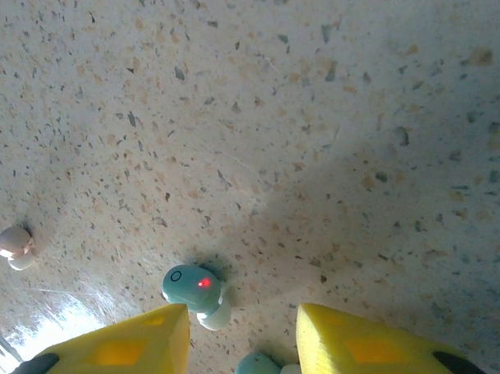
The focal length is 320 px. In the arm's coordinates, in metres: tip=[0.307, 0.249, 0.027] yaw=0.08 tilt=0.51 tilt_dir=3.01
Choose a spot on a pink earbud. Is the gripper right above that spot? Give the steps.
Pink earbud: pixel (14, 247)
Going straight down, the gripper lands at: (266, 287)
Offset right in the image ≈ -0.146 m
Offset up in the image ≈ -0.018 m, after correcting for the viewing angle (in raw pixels, the point is above the landing spot)
Image right, in the arm's axes = (cos(yaw), sin(yaw)) = (cos(0.08), sin(0.08)) = (0.997, 0.080)
Image up, in the arm's axes = (-sin(yaw), cos(yaw)) = (-0.080, 0.997)
Move = offset right * image right + offset up * image up = -0.146 * (0.997, 0.080) + (-0.018) * (-0.080, 0.997) = (-0.144, -0.030) m
Goal = tip + move = (0.307, 0.249) + (-0.144, -0.030) = (0.163, 0.219) m
Distance to move = sqrt((-0.144)^2 + (-0.030)^2) = 0.147 m
Lined up (within 0.02 m)? 0.147 >= 0.02, so no
